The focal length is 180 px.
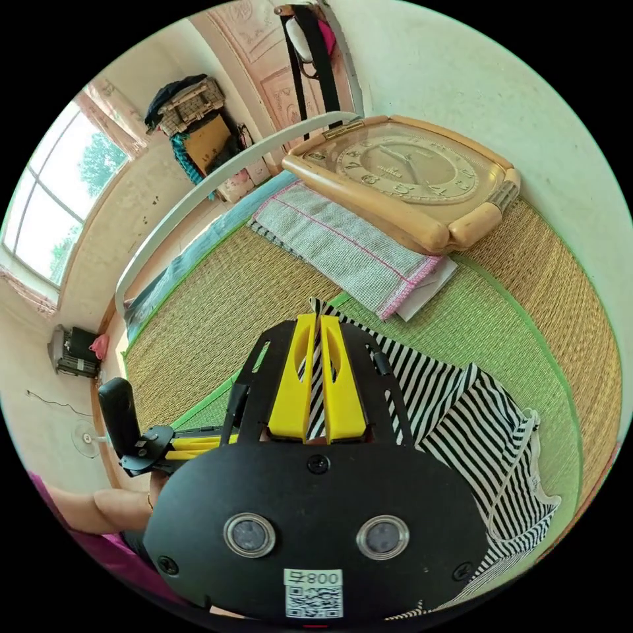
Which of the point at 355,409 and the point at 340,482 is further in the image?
the point at 355,409

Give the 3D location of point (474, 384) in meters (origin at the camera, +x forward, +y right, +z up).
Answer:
(0.126, 0.147, -0.058)

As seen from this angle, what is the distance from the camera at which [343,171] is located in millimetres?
226

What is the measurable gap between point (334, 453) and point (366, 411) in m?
0.023

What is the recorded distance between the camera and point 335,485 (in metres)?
0.039

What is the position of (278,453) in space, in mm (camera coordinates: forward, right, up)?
(46, -11, -40)

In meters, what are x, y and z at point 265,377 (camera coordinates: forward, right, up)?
(0.076, -0.022, -0.024)

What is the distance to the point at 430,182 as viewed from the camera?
186mm

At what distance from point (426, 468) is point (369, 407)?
0.032 meters

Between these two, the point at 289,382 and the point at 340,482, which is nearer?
the point at 340,482

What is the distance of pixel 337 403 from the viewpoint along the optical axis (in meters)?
0.068

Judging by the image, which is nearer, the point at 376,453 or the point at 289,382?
the point at 376,453

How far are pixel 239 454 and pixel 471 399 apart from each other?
0.633 ft

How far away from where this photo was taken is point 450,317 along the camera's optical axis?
6.47 inches

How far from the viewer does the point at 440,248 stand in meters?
0.138

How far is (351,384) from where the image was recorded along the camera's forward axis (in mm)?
75

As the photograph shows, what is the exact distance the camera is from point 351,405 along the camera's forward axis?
0.067m

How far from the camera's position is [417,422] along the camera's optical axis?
0.458ft

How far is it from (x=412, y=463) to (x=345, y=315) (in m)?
0.164
